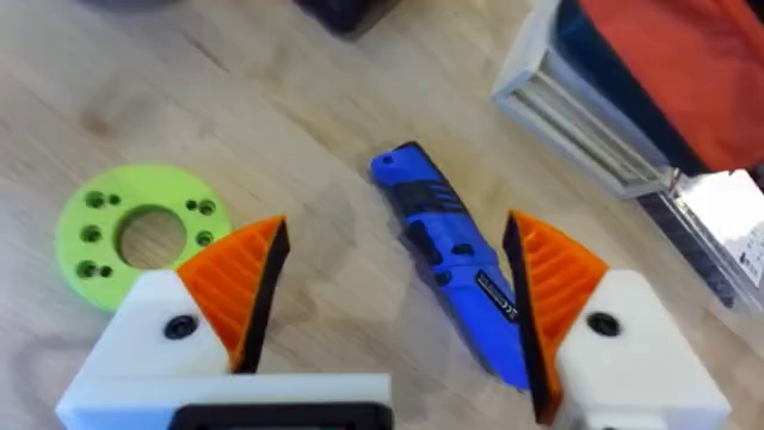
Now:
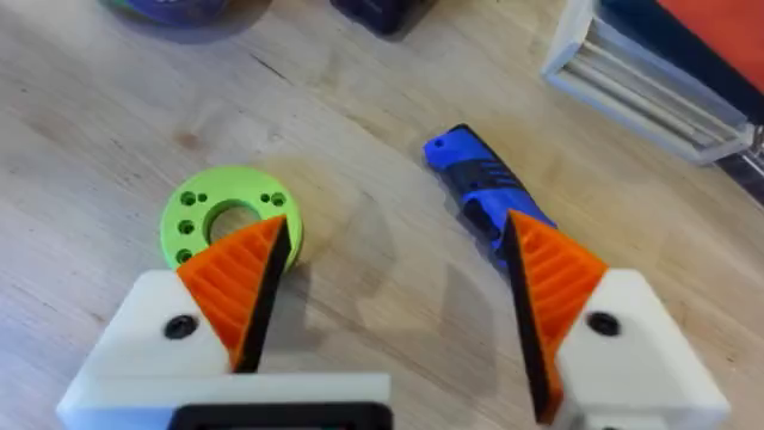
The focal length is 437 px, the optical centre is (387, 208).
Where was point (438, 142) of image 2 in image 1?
[387, 159]
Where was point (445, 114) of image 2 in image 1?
[396, 126]
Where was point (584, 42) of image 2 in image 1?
[537, 71]
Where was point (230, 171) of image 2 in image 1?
[151, 171]
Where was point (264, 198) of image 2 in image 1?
[190, 205]
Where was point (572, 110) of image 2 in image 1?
[516, 135]
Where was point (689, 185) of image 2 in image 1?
[612, 217]
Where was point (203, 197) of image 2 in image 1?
[115, 199]
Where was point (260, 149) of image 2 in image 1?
[189, 147]
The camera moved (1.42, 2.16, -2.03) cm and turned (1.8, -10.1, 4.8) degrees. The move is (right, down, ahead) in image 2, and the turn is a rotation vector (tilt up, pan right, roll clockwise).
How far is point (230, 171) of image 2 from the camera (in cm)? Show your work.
Same point in image 1: (151, 171)
Lens distortion: small
Corrected for the turn = (151, 171) rotated by (-1.8, 10.1, -4.8) degrees = (241, 202)
Parallax in y = 202 − 171 = 31 px
Pixels from centre = 202 − 208 = -6 px
Depth = (focal length × move down − pixels from centre × move ahead) / parallax = (437 × 2.16 − (-6) × (-2.03)) / 31 = (943.92 − 12.18) / 31 = 931.74 / 31 = 30.1 cm
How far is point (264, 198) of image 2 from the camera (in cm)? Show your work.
Same point in image 1: (190, 205)
Lens distortion: small
Corrected for the turn = (190, 205) rotated by (-1.8, 10.1, -4.8) degrees = (277, 231)
Parallax in y = 231 − 198 = 33 px
Pixels from centre = 231 − 208 = 23 px
Depth = (focal length × move down − pixels from centre × move ahead) / parallax = (437 × 2.16 − 23 × (-2.03)) / 33 = (943.92 − (-46.69)) / 33 = 990.61 / 33 = 30.0 cm
